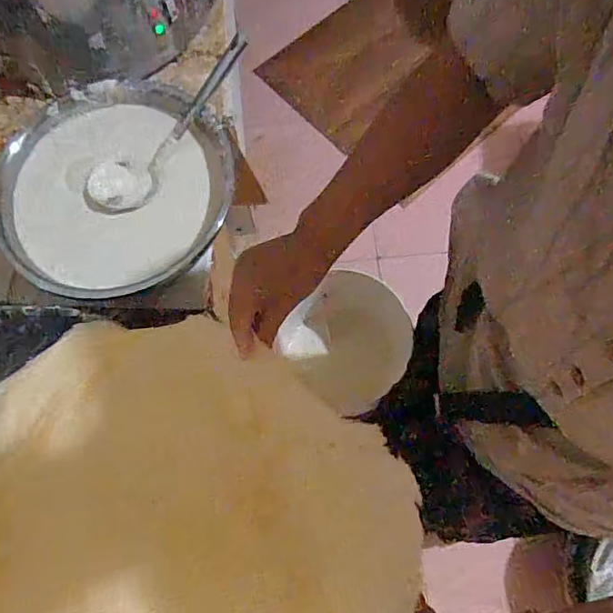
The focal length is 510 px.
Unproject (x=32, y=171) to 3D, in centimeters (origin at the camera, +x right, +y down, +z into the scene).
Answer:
(-45.2, -22.3, 83.7)

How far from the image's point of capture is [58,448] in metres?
0.560

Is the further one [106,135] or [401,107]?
[106,135]

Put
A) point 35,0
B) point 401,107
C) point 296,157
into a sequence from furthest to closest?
point 296,157 → point 35,0 → point 401,107

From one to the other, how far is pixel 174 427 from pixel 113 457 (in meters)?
0.072

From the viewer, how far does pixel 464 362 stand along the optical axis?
582 millimetres

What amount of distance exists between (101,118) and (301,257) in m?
0.565

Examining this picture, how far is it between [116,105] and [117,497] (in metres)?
0.654

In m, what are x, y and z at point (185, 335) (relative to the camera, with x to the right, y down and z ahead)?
(-0.145, 0.034, 0.612)

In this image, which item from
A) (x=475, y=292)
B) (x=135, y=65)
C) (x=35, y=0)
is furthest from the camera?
(x=135, y=65)

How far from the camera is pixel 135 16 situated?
2.883 feet

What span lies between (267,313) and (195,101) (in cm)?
48.0

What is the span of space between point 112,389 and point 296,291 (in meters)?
0.251

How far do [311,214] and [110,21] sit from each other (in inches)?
24.85

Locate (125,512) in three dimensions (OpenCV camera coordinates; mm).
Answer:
(-196, 223, 551)

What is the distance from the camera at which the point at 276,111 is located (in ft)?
4.854

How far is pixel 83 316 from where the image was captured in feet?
2.155

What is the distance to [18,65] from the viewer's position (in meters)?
0.910

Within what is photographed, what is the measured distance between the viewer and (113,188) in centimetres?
84.0

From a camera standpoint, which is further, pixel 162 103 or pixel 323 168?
pixel 323 168

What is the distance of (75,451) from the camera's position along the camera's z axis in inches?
22.14

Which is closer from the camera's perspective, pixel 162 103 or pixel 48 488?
pixel 48 488

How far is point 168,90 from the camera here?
34.03 inches
